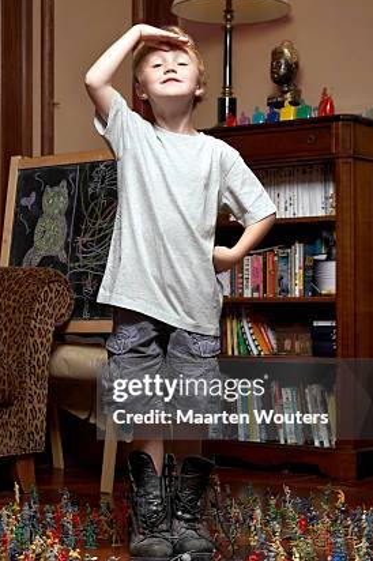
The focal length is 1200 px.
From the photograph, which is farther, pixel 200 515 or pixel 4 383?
pixel 4 383

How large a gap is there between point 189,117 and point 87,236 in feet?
5.01

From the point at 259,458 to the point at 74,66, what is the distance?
5.51 ft

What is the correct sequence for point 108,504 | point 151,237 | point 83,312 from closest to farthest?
point 151,237, point 108,504, point 83,312

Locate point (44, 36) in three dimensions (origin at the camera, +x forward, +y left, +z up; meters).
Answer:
(4.54, 0.54, 0.93)

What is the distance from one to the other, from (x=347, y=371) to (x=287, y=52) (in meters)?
1.24

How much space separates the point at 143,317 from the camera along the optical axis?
2.41m

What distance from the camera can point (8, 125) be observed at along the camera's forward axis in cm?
447

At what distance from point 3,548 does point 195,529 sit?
451mm

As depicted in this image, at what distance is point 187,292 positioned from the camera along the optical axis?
239 centimetres

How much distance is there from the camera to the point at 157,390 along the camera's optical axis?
2.42m

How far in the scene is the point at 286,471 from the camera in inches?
161

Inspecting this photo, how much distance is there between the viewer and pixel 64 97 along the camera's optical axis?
15.2 feet

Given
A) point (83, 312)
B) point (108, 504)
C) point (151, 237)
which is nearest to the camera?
point (151, 237)

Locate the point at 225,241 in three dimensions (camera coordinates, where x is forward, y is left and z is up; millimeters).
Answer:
(4518, -145, 145)

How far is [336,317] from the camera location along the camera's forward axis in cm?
397

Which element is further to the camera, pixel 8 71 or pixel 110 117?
pixel 8 71

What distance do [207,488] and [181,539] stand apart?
0.13 m

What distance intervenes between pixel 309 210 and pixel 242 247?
170cm

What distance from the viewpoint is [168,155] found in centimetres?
243

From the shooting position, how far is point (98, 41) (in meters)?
4.79

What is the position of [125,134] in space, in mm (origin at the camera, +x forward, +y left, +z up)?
(2442, 123, 297)

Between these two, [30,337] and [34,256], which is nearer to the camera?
[30,337]
